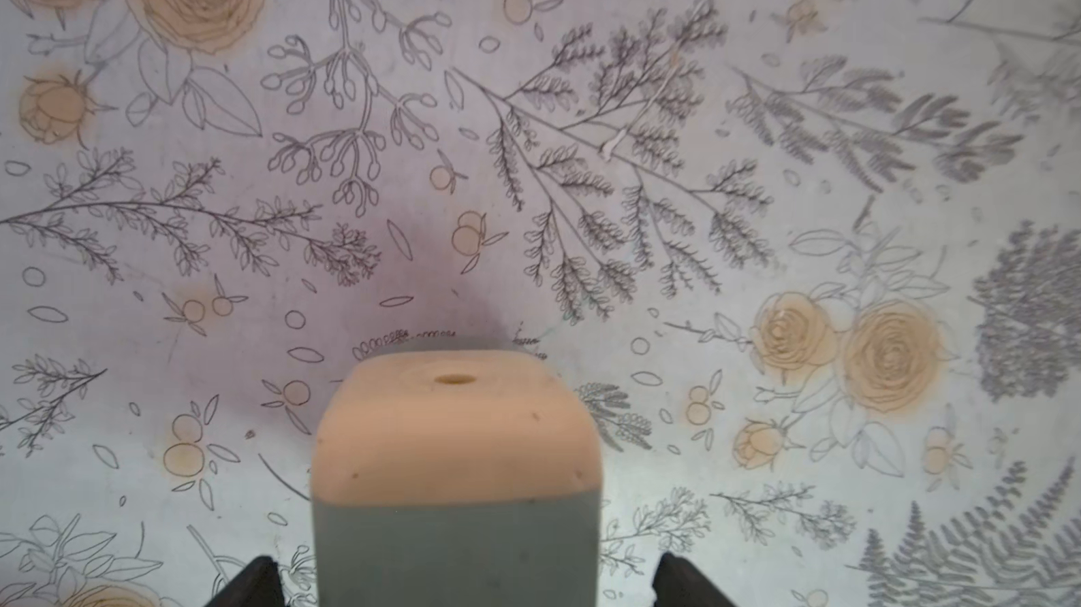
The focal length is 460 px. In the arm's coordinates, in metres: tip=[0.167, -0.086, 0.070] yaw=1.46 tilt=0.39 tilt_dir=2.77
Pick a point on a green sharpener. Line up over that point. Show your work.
Green sharpener: at (455, 528)
Spot straight below the gripper: (475, 571)
Offset right in the image ~ -0.005 m
Offset up in the image ~ 0.018 m
Image right, in the arm's axes = (cos(yaw), sin(yaw)) = (cos(1.46), sin(1.46)) = (0.111, 0.994)
Image up, in the arm's axes = (-sin(yaw), cos(yaw)) = (-0.994, 0.111)
Move = offset right * image right + offset up * image up = -0.005 * (0.111, 0.994) + 0.018 * (-0.994, 0.111) = (-0.018, -0.003) m
Target = tip + move = (0.167, -0.086) + (-0.018, -0.003) = (0.149, -0.089) m
Distance to move = sqrt((-0.018)**2 + (-0.003)**2) = 0.018 m
Lined up already (within 0.02 m)? 0.018 < 0.02, so yes
